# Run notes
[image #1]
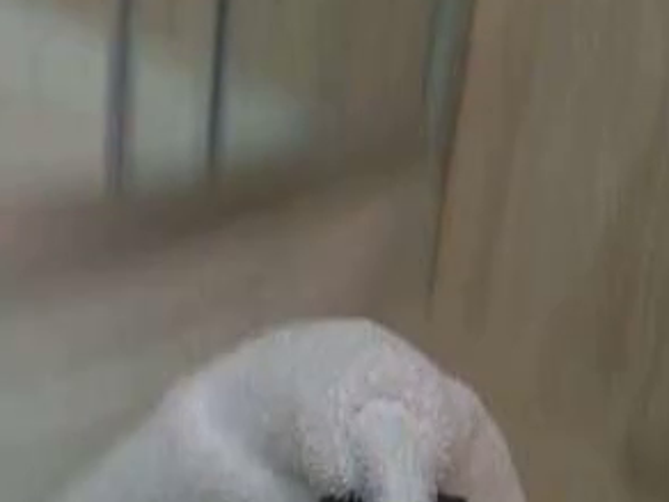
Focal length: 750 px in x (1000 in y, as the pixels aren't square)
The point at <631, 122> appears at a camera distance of 62.5 cm.
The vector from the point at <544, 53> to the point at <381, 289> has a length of 22.6 cm.
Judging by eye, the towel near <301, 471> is 19.9 cm from the camera.
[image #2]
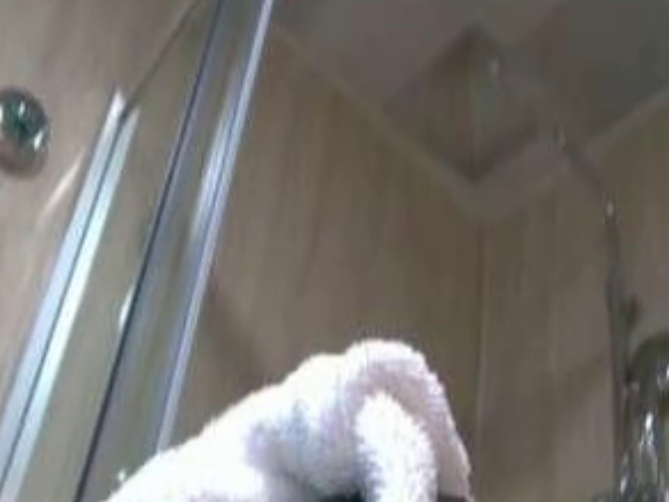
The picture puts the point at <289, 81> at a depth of 145.4 cm.
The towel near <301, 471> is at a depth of 21.3 cm.
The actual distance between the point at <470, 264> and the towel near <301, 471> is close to 142.5 cm.
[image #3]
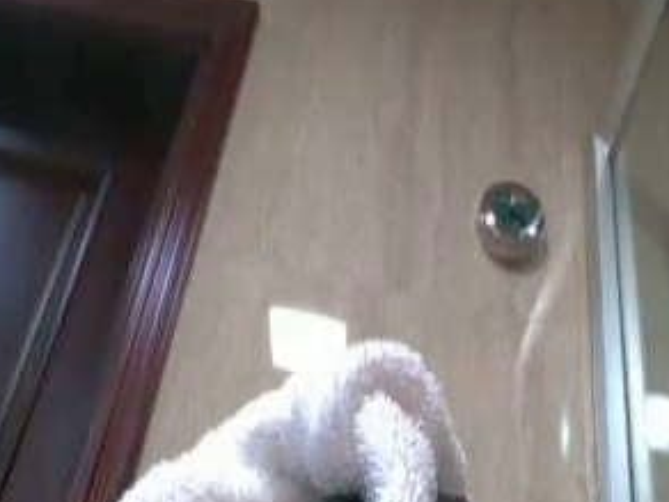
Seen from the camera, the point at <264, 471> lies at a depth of 21.2 cm.
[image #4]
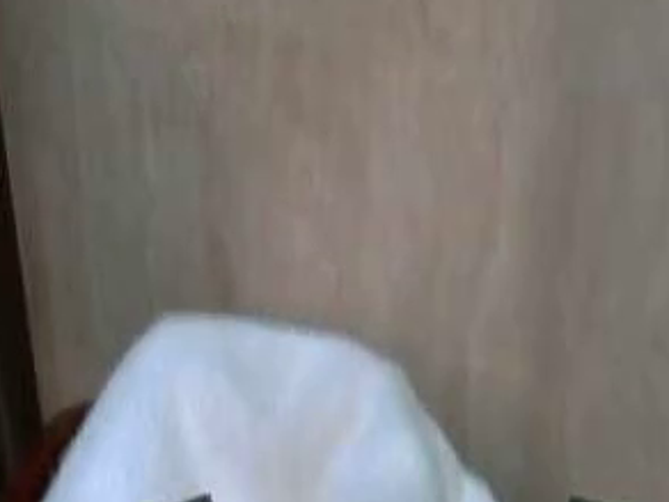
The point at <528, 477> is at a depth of 46.1 cm.
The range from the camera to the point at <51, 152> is 46.4 cm.
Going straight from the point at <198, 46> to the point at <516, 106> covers 17.3 cm.
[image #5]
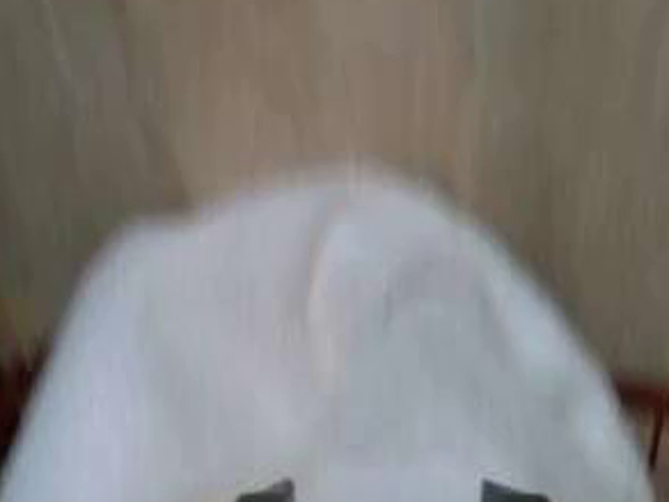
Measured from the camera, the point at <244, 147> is 37.9 cm away.
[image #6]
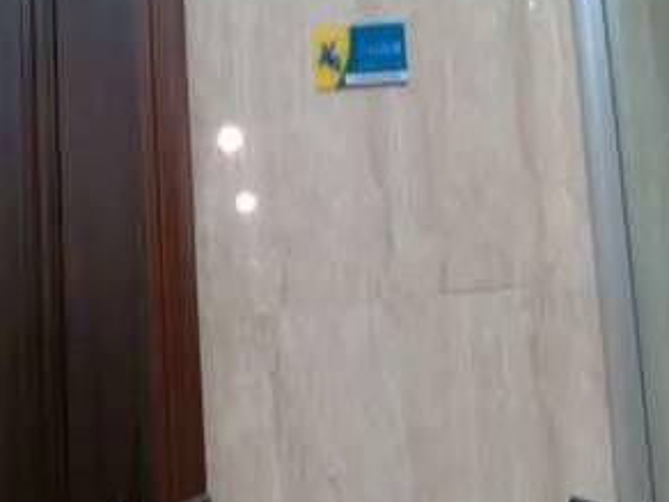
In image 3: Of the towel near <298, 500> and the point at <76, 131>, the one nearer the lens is the towel near <298, 500>.
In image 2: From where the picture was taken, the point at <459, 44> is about 108.9 cm away.
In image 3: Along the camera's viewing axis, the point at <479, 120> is 106.9 cm out.
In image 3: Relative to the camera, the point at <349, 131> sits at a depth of 105.6 cm.
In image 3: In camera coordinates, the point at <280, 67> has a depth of 111.5 cm.
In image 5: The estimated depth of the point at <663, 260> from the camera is 37.6 cm.
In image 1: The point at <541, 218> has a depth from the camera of 67.5 cm.
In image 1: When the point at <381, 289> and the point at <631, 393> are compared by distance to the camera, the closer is the point at <631, 393>.
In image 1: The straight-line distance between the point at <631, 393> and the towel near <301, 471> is 51.3 cm.
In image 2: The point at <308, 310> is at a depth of 130.9 cm.
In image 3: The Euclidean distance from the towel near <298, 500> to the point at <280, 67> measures 94.3 cm.
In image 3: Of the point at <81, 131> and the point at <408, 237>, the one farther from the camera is the point at <81, 131>.
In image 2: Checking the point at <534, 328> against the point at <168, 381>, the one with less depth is the point at <168, 381>.
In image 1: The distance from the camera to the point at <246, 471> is 20.2 cm.
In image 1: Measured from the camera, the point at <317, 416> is 19.4 cm away.
